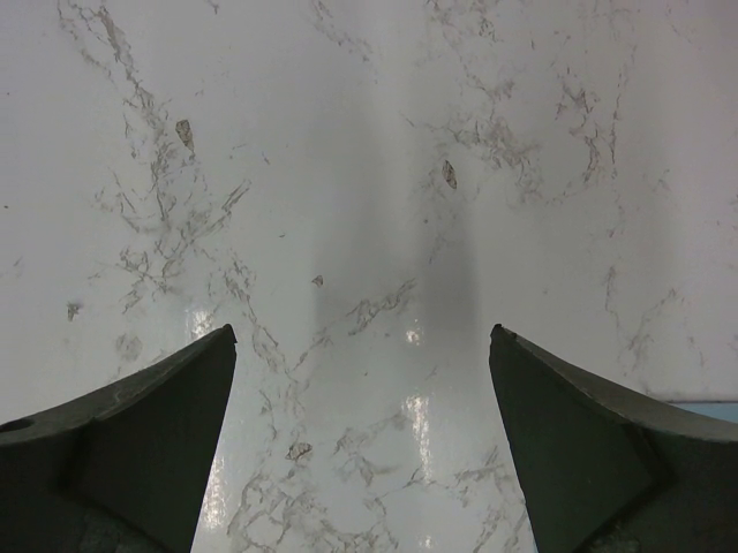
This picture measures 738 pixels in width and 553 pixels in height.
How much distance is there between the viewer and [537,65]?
216 millimetres

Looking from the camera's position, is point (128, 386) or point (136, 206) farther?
point (136, 206)

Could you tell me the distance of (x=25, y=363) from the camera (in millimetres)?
215

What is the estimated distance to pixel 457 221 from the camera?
0.216 m

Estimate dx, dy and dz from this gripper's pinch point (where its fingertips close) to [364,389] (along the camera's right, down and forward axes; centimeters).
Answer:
(0.1, 3.3, 6.6)

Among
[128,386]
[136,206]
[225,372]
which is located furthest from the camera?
[136,206]

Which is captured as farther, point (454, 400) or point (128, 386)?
point (454, 400)

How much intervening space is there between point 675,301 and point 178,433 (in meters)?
0.224

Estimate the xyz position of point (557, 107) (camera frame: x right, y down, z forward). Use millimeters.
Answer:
(92, -82, 216)

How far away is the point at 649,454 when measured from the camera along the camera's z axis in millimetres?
66

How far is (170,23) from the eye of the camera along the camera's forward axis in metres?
0.215

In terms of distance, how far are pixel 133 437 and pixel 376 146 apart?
0.168 metres

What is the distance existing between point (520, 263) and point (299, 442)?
0.136 m

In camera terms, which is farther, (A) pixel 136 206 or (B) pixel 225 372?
(A) pixel 136 206

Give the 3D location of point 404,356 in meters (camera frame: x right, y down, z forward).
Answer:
(0.018, 0.038, 0.215)

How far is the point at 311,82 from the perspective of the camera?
21.6 centimetres

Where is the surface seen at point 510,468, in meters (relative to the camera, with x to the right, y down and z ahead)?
(0.069, 0.092, 0.215)

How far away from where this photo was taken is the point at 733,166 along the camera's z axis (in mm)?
216

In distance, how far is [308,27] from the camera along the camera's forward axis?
216 mm

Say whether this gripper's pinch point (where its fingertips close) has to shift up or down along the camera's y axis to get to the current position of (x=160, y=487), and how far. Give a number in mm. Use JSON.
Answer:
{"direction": "down", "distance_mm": 25}

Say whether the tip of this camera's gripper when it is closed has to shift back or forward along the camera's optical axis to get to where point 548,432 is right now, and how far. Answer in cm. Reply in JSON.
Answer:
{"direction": "back", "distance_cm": 4.6}

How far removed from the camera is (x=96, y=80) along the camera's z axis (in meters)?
0.215

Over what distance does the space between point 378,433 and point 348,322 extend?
2.18 inches

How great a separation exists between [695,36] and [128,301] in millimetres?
302

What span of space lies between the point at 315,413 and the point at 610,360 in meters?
0.144

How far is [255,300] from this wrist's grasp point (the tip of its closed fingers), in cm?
8.4

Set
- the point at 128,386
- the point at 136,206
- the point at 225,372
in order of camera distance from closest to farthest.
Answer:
the point at 128,386, the point at 225,372, the point at 136,206
